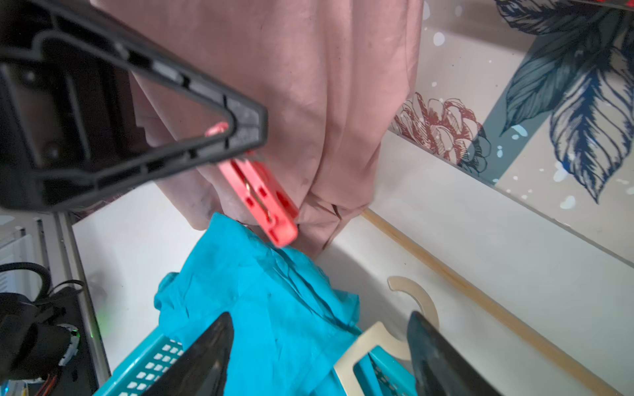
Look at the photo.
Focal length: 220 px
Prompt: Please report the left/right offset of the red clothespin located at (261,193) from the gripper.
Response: Roughly 0.025 m to the left for the red clothespin located at (261,193).

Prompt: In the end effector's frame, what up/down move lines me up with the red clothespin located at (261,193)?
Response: In the tool frame, the vertical correction needed to align with the red clothespin located at (261,193) is 0.046 m up.

